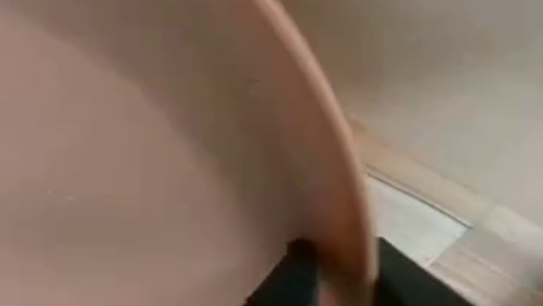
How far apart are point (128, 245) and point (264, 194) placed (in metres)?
0.038

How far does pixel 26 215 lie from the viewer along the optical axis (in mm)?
117

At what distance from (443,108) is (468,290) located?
0.178ft

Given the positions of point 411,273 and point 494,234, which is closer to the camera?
point 411,273

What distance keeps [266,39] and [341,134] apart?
2.1 cm

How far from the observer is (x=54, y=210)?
116 mm

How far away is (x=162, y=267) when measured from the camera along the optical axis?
0.392 ft

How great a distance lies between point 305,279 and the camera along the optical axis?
81 mm

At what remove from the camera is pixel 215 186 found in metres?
0.108

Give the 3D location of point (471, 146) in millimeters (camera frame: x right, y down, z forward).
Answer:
(40, -1, 96)

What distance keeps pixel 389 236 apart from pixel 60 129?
0.247ft

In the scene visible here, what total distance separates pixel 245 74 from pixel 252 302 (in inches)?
1.63

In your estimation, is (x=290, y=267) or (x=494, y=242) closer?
(x=290, y=267)

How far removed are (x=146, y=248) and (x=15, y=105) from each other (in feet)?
0.139

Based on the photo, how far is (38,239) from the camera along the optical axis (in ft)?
0.394

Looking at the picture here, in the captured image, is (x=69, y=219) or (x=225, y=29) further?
(x=69, y=219)

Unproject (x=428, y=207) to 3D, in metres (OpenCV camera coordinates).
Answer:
(0.034, 0.012, 0.103)

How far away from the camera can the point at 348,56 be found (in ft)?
0.283

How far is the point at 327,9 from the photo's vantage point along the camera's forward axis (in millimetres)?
82

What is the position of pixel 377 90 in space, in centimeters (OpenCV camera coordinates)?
(2.0, -1.1, 8.9)

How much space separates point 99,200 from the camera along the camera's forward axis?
0.113 meters
